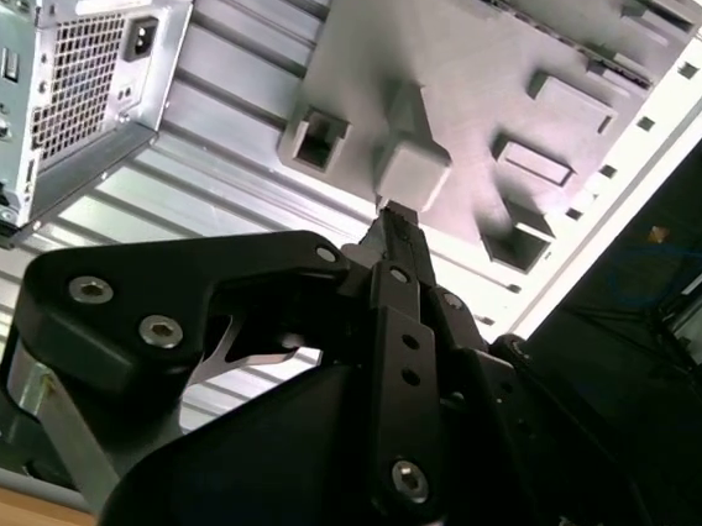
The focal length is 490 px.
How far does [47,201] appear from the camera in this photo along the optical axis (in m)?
0.242

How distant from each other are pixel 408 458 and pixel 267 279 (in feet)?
0.161

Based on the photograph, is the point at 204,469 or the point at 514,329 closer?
the point at 204,469

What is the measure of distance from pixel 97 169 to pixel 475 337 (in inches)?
9.98

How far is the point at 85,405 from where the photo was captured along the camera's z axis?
7.3cm

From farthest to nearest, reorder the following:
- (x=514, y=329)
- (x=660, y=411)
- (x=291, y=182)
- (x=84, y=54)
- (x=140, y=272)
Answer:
(x=660, y=411) → (x=514, y=329) → (x=291, y=182) → (x=84, y=54) → (x=140, y=272)

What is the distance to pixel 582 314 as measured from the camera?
134.7 centimetres

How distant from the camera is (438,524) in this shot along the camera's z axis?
62 millimetres

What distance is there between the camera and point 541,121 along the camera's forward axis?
33.7 cm

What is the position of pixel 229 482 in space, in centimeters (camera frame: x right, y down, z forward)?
(-1.5, 2.8, 6.2)

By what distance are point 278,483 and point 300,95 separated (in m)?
0.312

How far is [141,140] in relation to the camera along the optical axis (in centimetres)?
33.7

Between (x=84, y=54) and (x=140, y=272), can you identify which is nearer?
(x=140, y=272)

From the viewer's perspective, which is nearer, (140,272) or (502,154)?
(140,272)

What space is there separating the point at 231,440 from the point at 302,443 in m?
0.011

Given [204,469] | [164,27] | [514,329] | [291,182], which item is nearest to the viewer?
[204,469]

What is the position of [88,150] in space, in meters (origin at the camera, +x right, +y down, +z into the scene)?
(-0.154, -0.066, 0.289)

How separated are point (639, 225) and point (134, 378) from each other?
1.385 meters

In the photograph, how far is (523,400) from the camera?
9.3cm

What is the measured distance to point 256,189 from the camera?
383 mm

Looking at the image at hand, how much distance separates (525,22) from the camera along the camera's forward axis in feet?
0.972

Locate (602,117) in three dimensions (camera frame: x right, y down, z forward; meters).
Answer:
(0.169, -0.098, 0.325)

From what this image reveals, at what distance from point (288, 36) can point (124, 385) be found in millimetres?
306
